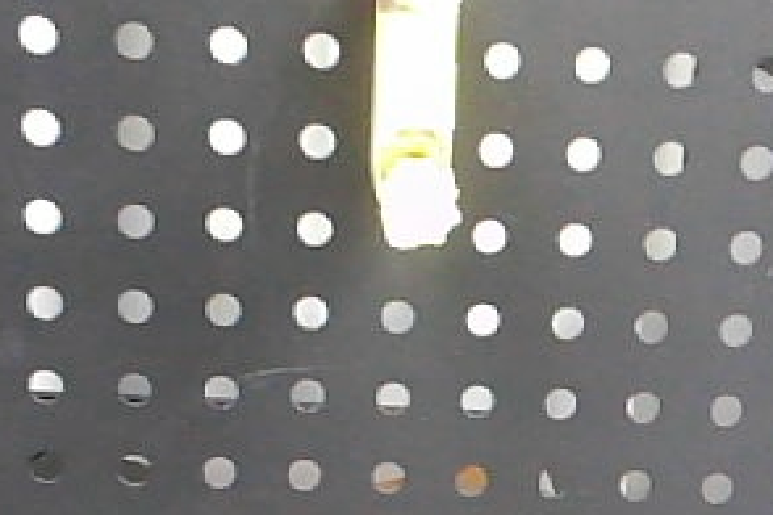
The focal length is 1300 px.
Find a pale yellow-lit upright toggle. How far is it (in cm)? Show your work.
Pixel: (414, 80)
Edge pixels: (374, 82), (455, 86)
Size in the image = √((455 − 374)² + (86 − 82)²) = 81 px
Real size ≈ 1.3 cm
Distance = focal length × real size / size in the image = 1300 × 1.3 / 81 = 20.9 cm
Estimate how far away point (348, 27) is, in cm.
22.6
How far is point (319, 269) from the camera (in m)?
0.236
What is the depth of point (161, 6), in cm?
22.3
